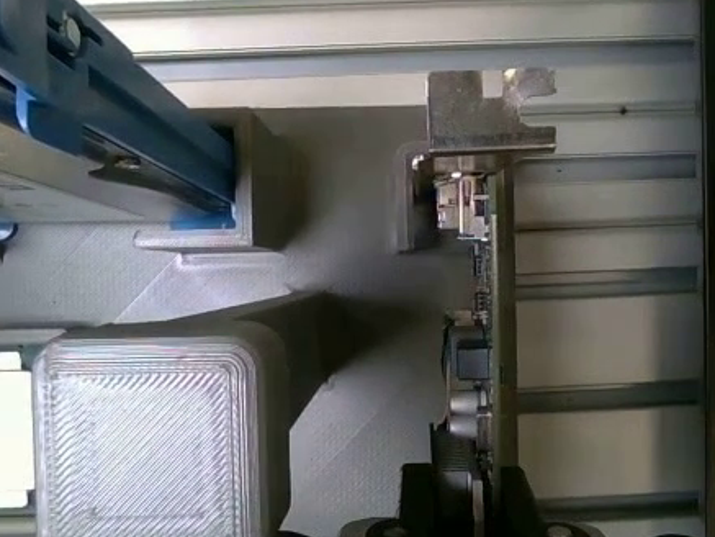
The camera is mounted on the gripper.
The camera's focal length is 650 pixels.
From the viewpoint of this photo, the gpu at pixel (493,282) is 13cm away.
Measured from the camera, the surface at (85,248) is 22cm away.
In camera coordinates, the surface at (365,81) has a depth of 22cm.
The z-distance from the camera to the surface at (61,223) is 21cm.
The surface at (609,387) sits 21cm from the camera.
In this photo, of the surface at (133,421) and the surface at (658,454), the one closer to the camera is the surface at (133,421).
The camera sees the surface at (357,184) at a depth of 22cm.
